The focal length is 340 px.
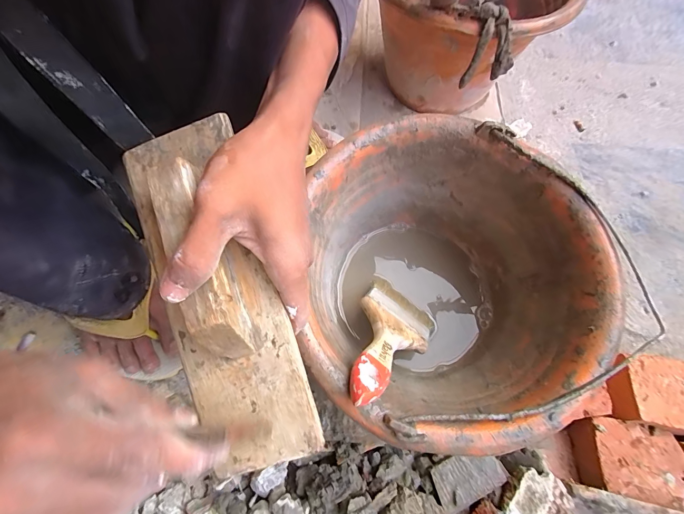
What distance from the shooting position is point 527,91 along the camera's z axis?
74.2 cm

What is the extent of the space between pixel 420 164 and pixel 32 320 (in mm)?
450

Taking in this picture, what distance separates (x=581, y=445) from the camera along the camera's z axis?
393mm

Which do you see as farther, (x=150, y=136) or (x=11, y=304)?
(x=11, y=304)

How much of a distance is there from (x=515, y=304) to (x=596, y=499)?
0.710ft

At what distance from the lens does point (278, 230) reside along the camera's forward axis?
17.6 centimetres

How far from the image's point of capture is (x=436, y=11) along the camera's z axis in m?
0.34

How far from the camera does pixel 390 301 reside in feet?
1.11

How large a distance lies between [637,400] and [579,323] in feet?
0.80

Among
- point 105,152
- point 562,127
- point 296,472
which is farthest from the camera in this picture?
point 562,127

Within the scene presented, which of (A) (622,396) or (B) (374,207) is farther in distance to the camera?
(A) (622,396)

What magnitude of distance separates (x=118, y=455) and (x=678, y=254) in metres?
0.89

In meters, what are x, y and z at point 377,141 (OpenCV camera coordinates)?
(0.029, -0.095, 0.279)

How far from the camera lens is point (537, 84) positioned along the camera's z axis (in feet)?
2.50

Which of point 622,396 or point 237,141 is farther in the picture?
point 622,396

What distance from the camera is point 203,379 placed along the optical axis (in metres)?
0.20

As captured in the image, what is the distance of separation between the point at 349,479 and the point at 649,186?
2.573 feet

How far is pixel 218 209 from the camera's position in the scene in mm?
165

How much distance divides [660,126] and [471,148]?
2.613 ft

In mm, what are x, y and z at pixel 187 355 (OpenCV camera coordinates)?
(-95, 61, 207)

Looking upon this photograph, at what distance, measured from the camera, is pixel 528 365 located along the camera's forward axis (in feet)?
0.88

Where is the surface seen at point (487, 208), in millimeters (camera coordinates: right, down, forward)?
(141, -47, 328)

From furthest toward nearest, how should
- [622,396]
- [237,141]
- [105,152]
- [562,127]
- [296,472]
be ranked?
[562,127] > [622,396] > [296,472] > [105,152] > [237,141]
